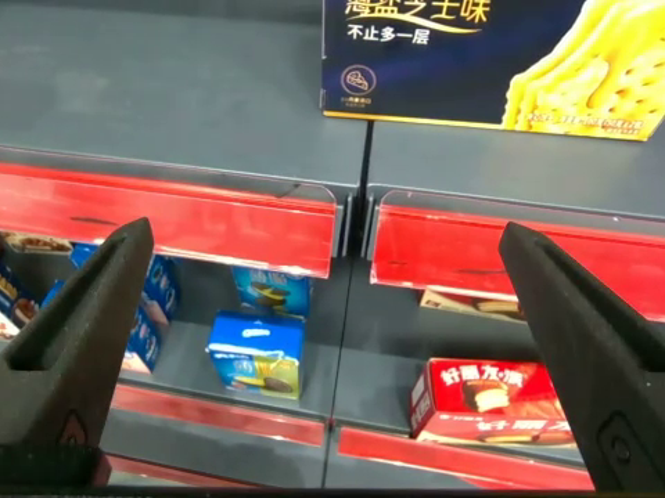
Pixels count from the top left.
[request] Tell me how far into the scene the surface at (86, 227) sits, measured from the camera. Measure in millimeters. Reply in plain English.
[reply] The camera is 236 mm from the surface at (86, 227).
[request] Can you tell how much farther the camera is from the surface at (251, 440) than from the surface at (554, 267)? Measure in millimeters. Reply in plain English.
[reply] About 532 mm further away.
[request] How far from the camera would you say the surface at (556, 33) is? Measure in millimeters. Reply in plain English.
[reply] Roughly 199 mm.
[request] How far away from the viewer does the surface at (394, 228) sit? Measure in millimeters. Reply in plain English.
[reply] Somewhere near 218 mm.
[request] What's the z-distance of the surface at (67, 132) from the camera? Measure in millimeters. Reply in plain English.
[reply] Maybe 236 mm.
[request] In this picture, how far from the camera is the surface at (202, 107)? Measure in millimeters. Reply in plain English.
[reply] It's roughly 250 mm from the lens.
